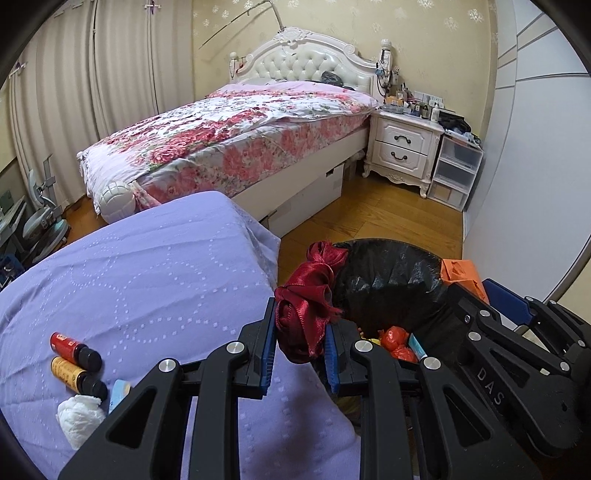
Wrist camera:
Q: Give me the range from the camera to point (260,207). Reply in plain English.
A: Measured from the camera, point (260,207) is 0.875 m away.
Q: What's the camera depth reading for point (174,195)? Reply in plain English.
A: Point (174,195) sits 0.522 m from the camera.
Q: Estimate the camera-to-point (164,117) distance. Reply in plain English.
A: Point (164,117) is at a depth of 1.130 m.
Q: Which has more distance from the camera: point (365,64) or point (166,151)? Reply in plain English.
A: Of point (166,151) and point (365,64), the more distant from the viewpoint is point (365,64).
